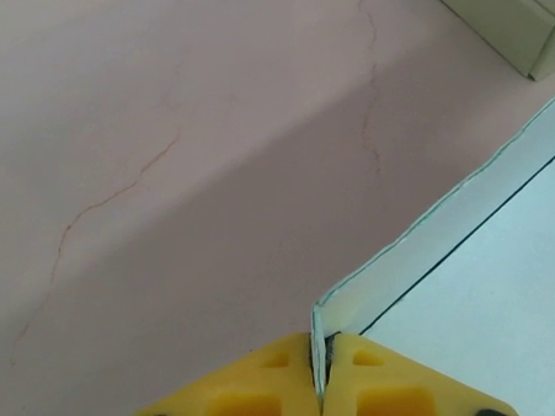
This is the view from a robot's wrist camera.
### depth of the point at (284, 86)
27.7 cm

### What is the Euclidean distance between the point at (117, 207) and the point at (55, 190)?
3.4 cm

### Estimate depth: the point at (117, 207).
24.6 cm

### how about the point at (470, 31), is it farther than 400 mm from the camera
No

